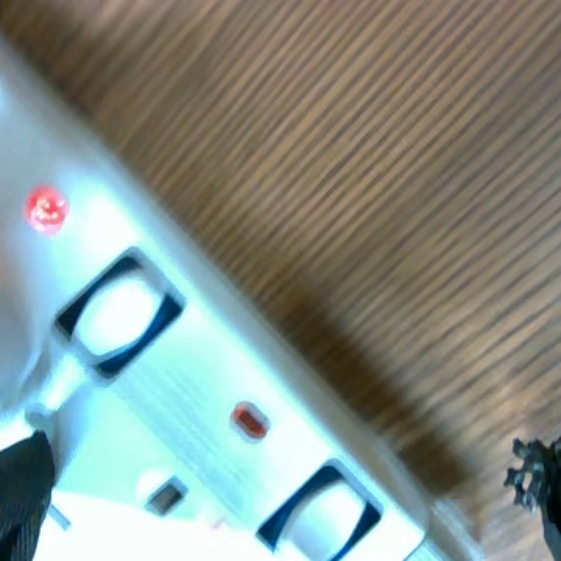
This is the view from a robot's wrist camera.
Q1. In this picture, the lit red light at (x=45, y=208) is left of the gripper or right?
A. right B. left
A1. B.

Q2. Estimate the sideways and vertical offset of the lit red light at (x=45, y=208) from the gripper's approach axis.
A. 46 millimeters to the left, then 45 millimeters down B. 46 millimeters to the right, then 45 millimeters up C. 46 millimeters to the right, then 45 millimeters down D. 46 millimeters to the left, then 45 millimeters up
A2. D.

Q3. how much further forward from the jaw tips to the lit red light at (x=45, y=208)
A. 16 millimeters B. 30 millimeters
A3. A.

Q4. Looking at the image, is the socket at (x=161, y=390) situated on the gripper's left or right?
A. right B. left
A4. B.

